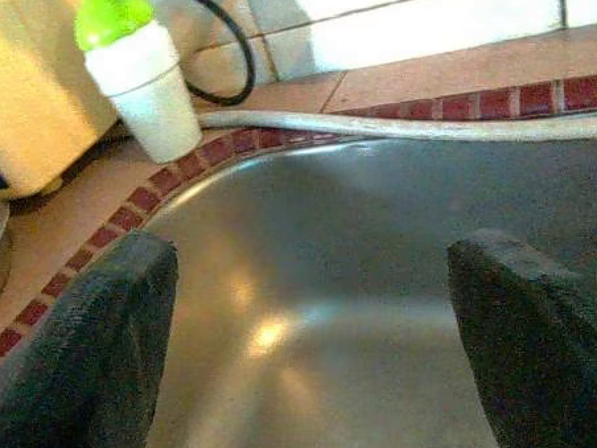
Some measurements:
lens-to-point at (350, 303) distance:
14.4 inches.
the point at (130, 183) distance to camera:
13.3 inches.
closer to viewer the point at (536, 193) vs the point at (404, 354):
The point at (536, 193).
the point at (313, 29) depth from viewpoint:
14.1 inches.
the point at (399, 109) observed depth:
11.7 inches.
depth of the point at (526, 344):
3.0 inches.
